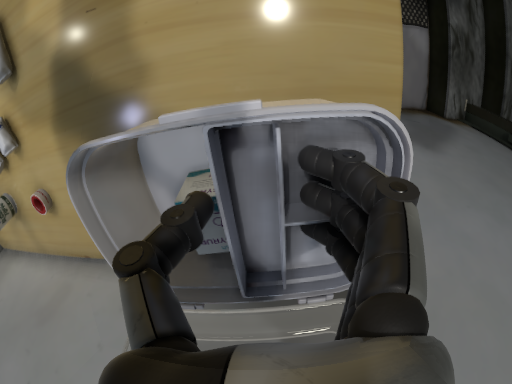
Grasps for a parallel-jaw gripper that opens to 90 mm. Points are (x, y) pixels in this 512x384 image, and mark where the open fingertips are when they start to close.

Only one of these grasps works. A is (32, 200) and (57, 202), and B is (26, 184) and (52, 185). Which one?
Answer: A

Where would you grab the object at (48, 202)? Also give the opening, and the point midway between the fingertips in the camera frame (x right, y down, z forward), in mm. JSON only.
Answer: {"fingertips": [[32, 184], [55, 214]], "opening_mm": 55, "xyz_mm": [-292, 11, 215]}

